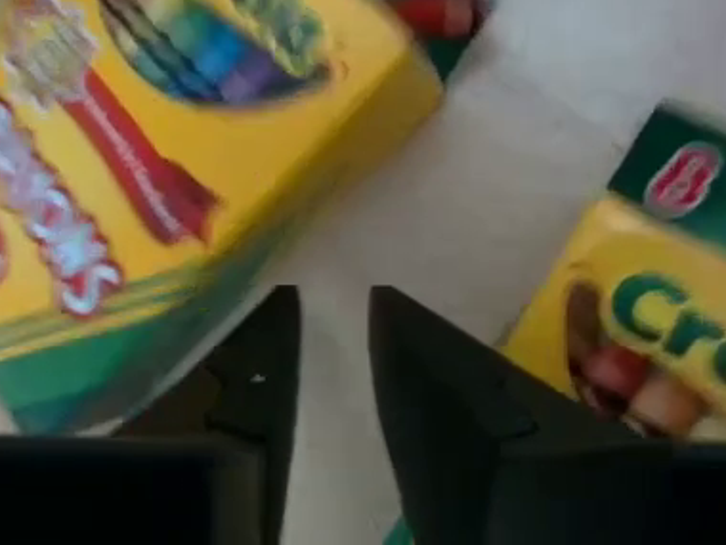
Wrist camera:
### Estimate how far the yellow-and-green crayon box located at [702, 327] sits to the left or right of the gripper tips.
Around 2.0 inches right.

